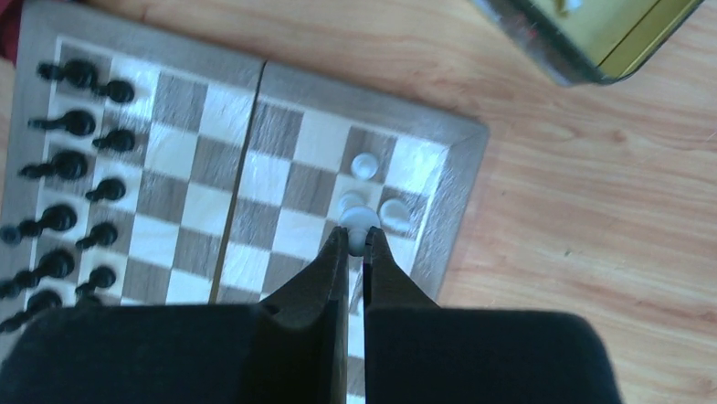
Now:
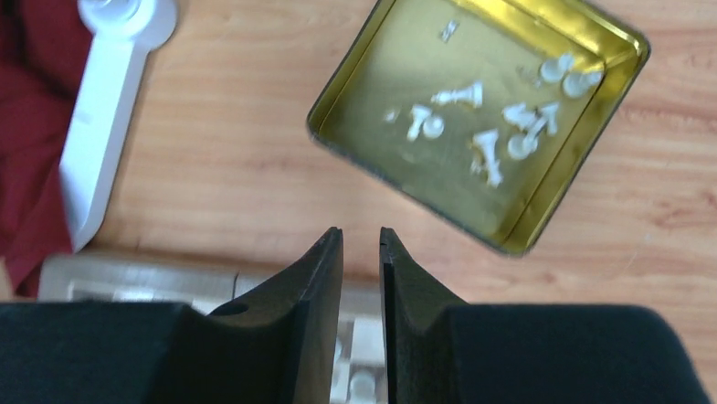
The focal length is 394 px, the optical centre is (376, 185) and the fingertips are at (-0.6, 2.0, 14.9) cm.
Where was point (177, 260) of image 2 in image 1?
[193, 37]
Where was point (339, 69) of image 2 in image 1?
out of view
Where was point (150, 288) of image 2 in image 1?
[156, 62]
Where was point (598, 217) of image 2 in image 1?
[691, 75]
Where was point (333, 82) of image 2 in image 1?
out of view
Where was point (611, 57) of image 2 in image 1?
out of view
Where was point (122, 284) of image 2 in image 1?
[123, 52]
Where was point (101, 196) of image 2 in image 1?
out of view
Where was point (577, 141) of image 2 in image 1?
out of view
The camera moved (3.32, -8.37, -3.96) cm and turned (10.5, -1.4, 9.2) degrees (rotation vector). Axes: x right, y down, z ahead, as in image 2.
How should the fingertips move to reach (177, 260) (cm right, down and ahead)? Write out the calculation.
Same point in image 1: (193, 37)
Lens distortion: small
Corrected for the turn = (193, 37) rotated by (-10.5, 1.4, -9.2) degrees = (198, 144)
Disparity in y = 144 - 260 = -116 px
Pixels from centre = 144 - 185 = -41 px
Depth = (focal length · move down - pixels from centre · move ahead) / disparity = (394 · (-8.37) - (-41) · (-3.96)) / (-116) = (-3297.78 - 162.36) / (-116) = -3460.14 / (-116) = 29.8 cm
Right of the camera = (x - centre x) · depth / focal length = (177 - 376) · 29.8 / 394 = -15.1 cm
Down from the camera = (y - centre y) · depth / focal length = (260 - 185) · 29.8 / 394 = 5.7 cm
Offset = (right, down, depth) - fingertips = (-15.1, 5.7, 29.8) - (-0.6, 2.0, 14.9) = (-14.5, 3.7, 14.9) cm
Would closing now pinch that exact spot? no
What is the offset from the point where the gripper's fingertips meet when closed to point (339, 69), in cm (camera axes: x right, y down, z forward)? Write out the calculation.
Same point in image 1: out of view, so can't triangulate
Depth ≈ 25.5 cm
Right of the camera = (x - centre x) · depth / focal length = (339 - 376) · 25.5 / 394 = -2.4 cm
Down from the camera = (y - centre y) · depth / focal length = (69 - 185) · 25.5 / 394 = -7.5 cm
Offset = (right, down, depth) - fingertips = (-2.4, -7.5, 25.5) - (-0.6, 2.0, 14.9) = (-1.8, -9.5, 10.6) cm
Would closing now pinch that exact spot? no
